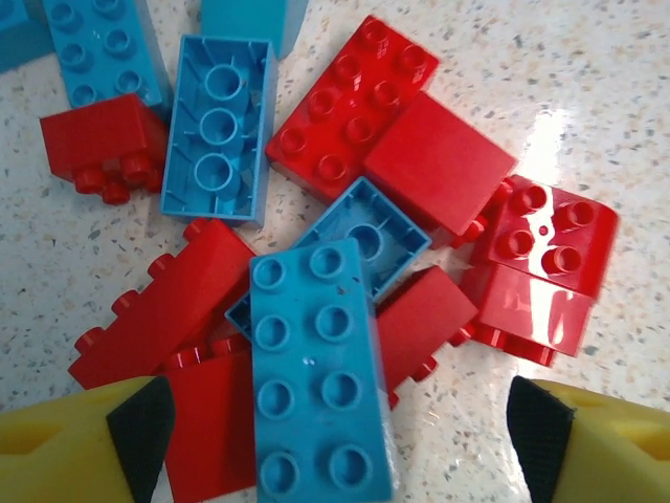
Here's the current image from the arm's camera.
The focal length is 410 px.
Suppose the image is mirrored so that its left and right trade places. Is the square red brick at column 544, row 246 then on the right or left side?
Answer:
left
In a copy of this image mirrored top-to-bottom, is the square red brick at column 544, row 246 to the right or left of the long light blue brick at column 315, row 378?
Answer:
right
